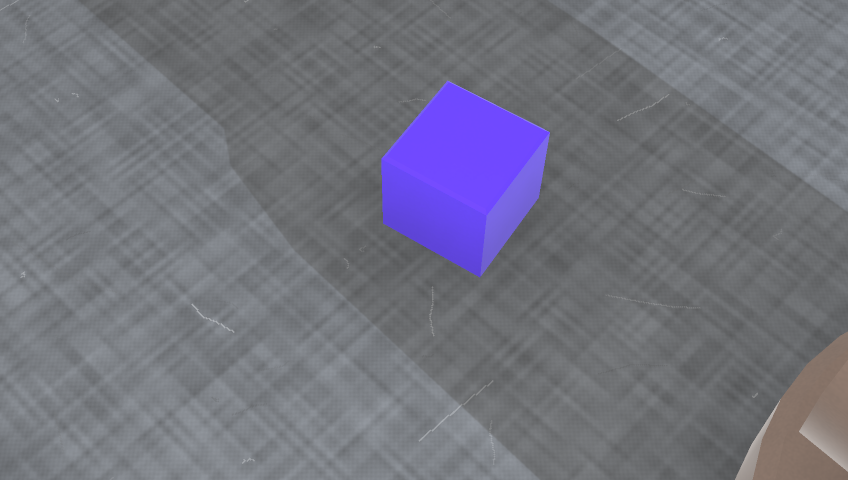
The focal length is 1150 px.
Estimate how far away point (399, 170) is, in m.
0.300
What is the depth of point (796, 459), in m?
0.253
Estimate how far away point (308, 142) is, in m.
0.343
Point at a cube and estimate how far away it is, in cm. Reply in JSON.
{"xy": [463, 177], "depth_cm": 29.7}
